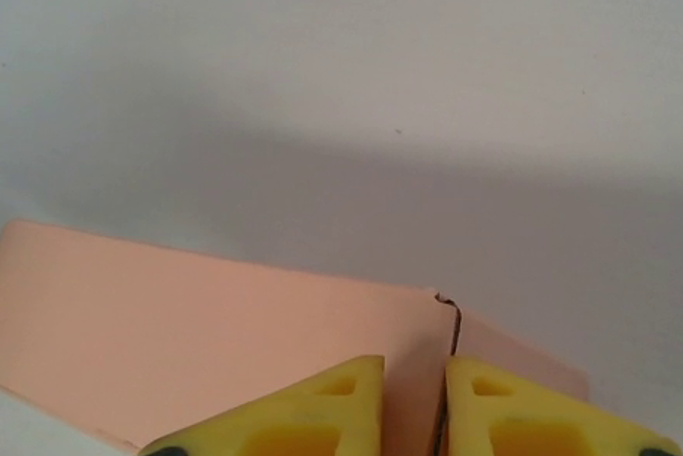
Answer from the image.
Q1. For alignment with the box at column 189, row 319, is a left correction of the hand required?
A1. Yes

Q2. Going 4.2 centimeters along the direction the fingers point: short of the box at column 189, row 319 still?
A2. No

